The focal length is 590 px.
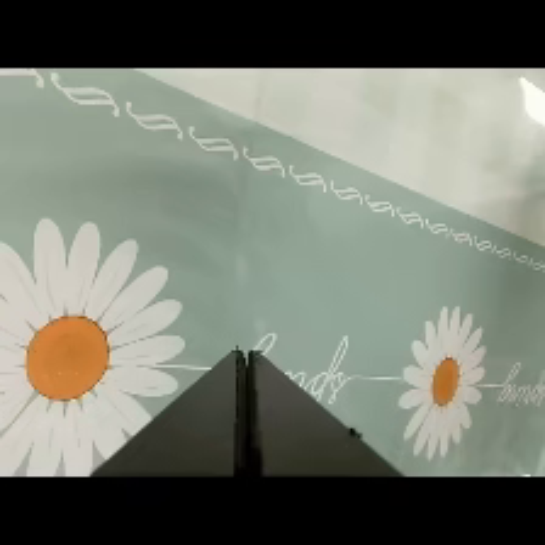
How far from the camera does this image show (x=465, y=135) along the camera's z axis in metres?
0.440

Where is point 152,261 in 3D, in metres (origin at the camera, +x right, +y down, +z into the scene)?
(-0.049, -0.010, 0.279)

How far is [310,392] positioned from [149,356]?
11.8cm

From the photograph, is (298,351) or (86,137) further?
(298,351)

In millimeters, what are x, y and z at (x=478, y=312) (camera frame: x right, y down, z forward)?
(184, 25, 479)

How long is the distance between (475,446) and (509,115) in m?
0.280

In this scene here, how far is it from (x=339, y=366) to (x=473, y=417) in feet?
0.612

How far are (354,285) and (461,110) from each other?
0.168 m

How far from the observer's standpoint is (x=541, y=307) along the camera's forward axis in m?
0.554

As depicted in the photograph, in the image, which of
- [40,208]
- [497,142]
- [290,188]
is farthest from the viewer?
[497,142]

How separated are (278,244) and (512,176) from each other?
0.269 m

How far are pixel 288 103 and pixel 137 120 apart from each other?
0.314ft

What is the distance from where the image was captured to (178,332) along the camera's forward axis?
29.2cm

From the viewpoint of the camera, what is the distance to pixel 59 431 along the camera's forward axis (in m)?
0.257

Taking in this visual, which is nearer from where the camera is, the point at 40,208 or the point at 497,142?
the point at 40,208

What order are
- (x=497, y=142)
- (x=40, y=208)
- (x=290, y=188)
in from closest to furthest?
(x=40, y=208) < (x=290, y=188) < (x=497, y=142)

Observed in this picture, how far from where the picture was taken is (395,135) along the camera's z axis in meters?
0.387

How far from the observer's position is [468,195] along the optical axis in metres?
0.452

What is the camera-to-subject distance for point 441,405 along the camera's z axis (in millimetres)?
459

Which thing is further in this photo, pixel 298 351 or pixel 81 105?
pixel 298 351

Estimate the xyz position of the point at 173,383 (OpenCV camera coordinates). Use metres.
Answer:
(-0.040, 0.051, 0.293)

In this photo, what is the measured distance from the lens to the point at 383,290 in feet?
1.296

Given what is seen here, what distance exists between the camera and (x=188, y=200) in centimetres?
28.9
